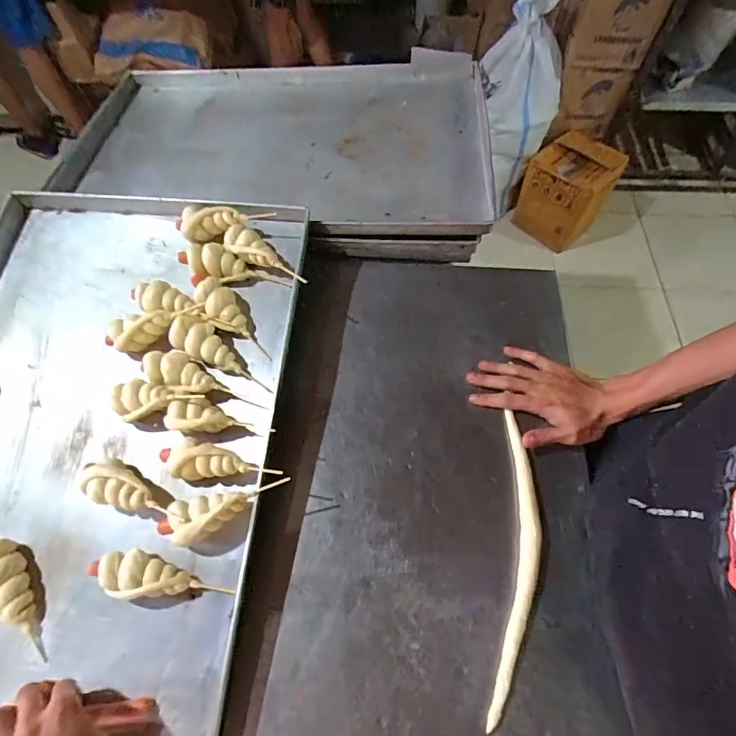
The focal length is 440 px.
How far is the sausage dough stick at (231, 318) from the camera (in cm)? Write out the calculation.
Edges: (193, 297), (269, 355)
Physical size: about 12.2 cm
Size in pixels = sqrt((269 - 193)^2 + (355 - 297)^2) = 96 px
Depth = focal length * physical size / size in pixels = 440 * 12.2 / 96 = 55.9 cm
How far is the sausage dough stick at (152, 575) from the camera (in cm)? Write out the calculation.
Edges: (88, 568), (234, 594)
Physical size: about 15.3 cm
Size in pixels = sqrt((234 - 88)^2 + (594 - 568)^2) = 148 px
Depth = focal length * physical size / size in pixels = 440 * 15.3 / 148 = 45.5 cm
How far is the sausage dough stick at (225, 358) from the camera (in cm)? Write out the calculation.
Edges: (168, 333), (272, 391)
Physical size: about 14.7 cm
Size in pixels = sqrt((272 - 168)^2 + (391 - 333)^2) = 119 px
Depth = focal length * physical size / size in pixels = 440 * 14.7 / 119 = 54.4 cm
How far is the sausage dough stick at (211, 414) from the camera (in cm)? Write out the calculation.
Edges: (165, 427), (262, 427)
Physical size: about 11.2 cm
Size in pixels = 262 - 165 = 97 px
Depth = focal length * physical size / size in pixels = 440 * 11.2 / 97 = 50.8 cm
